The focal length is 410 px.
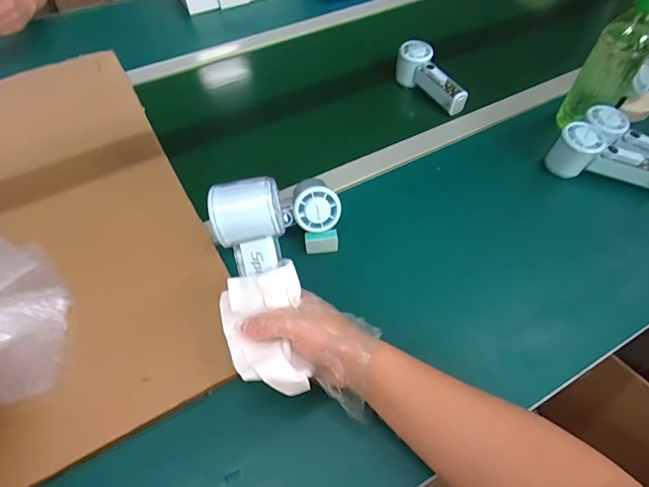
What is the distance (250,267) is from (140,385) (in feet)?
0.583

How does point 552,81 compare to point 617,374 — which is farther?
point 617,374

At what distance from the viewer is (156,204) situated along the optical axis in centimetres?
59.1

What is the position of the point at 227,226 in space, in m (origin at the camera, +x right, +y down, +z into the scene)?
(-0.086, -0.015, 0.360)

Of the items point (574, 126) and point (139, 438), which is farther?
point (574, 126)

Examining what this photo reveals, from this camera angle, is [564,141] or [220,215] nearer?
[220,215]

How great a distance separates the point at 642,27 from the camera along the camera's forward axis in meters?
0.519

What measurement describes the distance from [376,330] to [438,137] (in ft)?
1.663

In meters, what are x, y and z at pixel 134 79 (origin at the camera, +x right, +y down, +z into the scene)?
(-0.351, -0.302, 0.753)

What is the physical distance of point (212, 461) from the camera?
384 millimetres

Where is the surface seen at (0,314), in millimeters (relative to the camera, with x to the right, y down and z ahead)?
(-352, 77, 442)

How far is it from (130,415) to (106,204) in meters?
0.328

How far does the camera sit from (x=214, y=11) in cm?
93.9

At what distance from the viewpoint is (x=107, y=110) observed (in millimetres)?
704

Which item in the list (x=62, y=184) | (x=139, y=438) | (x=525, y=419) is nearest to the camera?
(x=525, y=419)

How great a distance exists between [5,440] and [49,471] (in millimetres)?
51

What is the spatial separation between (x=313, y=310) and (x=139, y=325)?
0.210 metres

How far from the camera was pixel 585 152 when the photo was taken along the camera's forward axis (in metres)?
0.535

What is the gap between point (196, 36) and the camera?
3.129 feet

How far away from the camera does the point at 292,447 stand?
38.4 centimetres

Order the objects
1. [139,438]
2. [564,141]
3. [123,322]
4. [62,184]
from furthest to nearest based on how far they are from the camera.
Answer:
[62,184] > [564,141] > [123,322] > [139,438]

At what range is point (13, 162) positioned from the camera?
2.120 ft

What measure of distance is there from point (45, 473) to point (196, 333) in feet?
0.581
